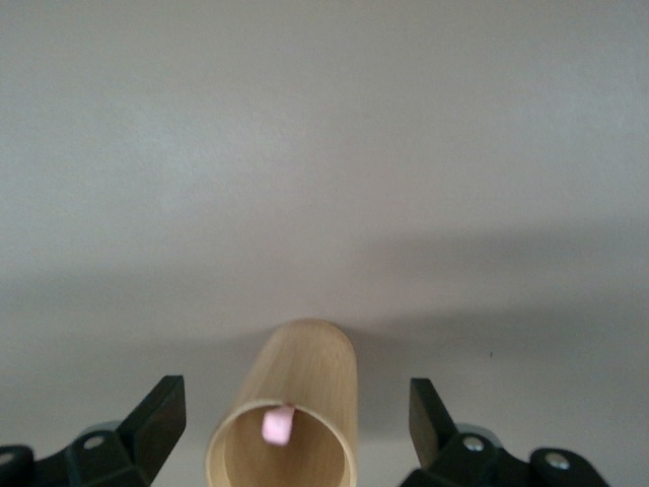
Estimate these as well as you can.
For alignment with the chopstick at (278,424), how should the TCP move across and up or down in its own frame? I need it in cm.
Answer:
Go 1.3 cm left and 3.2 cm down.
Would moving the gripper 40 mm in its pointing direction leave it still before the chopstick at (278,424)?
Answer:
no
